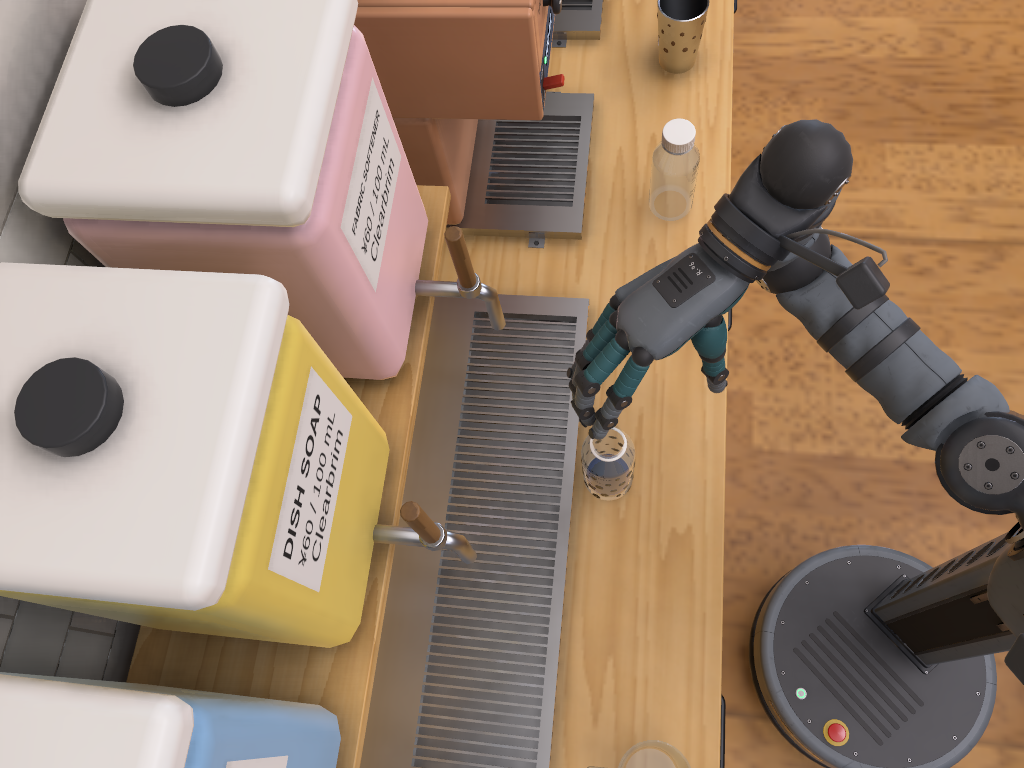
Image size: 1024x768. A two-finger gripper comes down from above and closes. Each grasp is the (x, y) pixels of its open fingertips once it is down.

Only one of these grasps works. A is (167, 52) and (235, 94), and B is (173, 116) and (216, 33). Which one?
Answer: B

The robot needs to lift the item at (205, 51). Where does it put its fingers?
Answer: [[134, 98], [229, 44]]

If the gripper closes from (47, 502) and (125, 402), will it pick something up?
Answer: No

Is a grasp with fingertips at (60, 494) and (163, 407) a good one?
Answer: No

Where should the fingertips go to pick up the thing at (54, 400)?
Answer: [[34, 464], [115, 357]]

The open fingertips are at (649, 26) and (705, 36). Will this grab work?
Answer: Yes

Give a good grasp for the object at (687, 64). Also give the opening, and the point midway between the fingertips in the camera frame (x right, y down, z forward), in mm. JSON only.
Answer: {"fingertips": [[653, 29], [709, 30]], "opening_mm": 86, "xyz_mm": [260, -544, 1296]}

